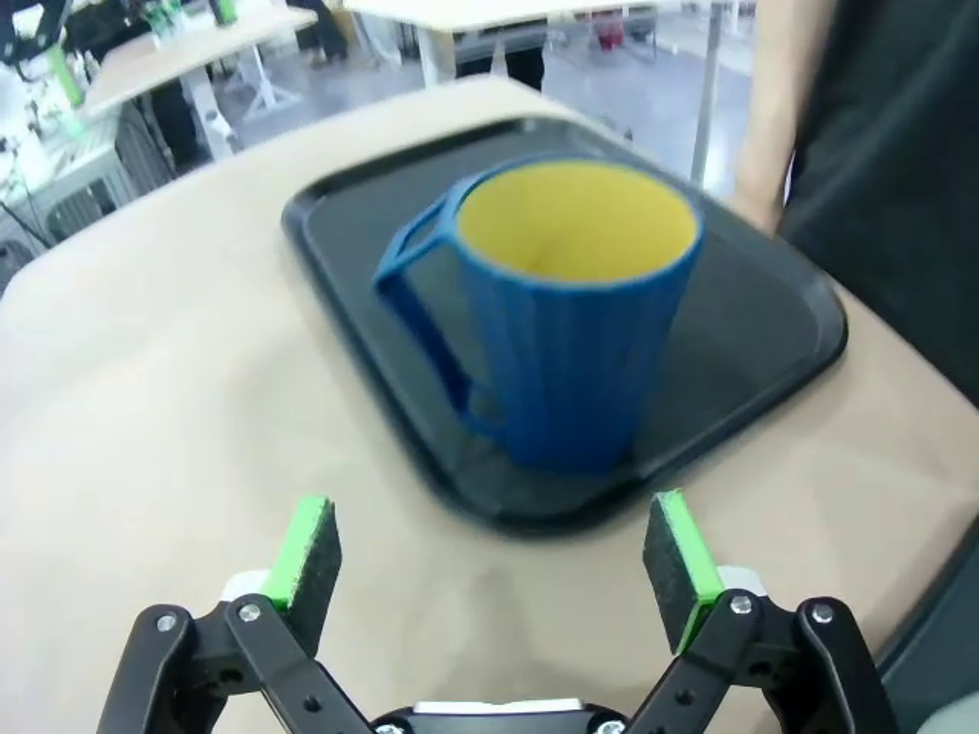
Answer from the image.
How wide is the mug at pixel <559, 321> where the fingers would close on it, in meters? Probably around 0.099 m.
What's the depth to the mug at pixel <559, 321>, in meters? It's 0.155 m away.
